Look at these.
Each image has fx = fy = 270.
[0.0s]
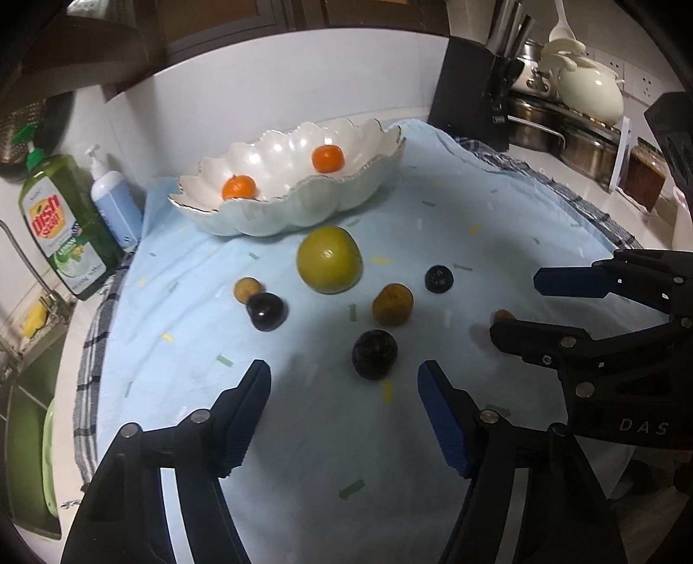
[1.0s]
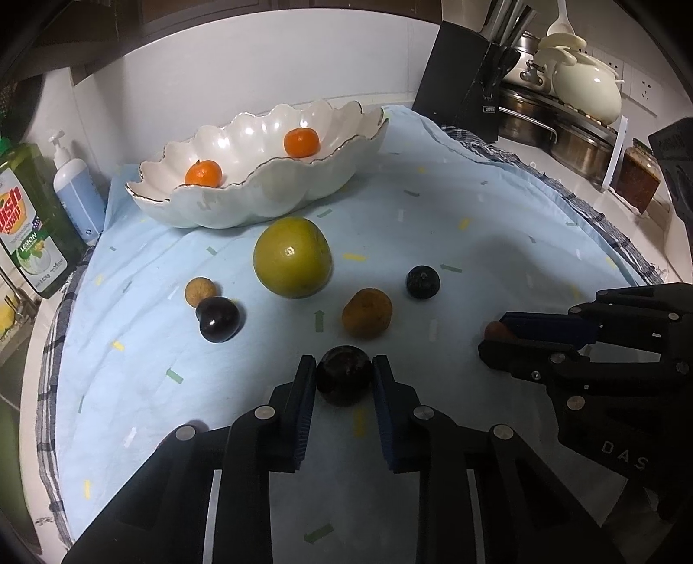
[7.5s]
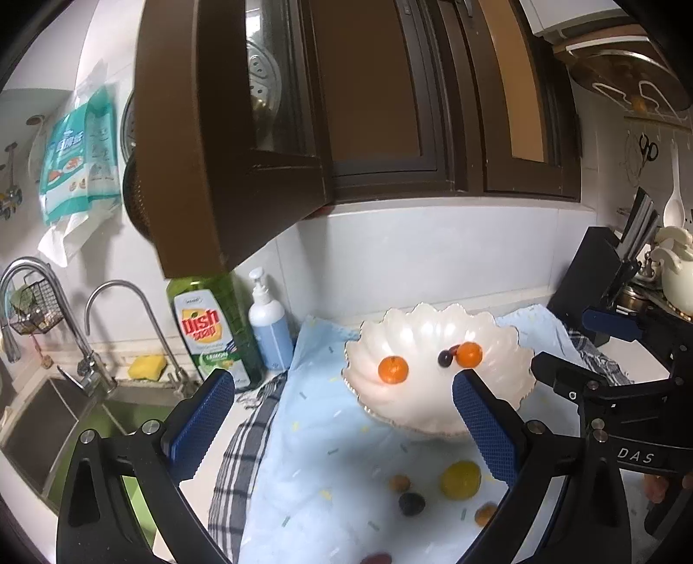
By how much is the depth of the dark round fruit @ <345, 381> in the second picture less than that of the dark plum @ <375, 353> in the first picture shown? 3.2 centimeters
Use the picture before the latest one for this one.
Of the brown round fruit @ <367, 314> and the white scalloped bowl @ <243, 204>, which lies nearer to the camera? The brown round fruit
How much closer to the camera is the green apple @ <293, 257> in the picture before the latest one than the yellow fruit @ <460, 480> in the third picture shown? 6.3 centimeters
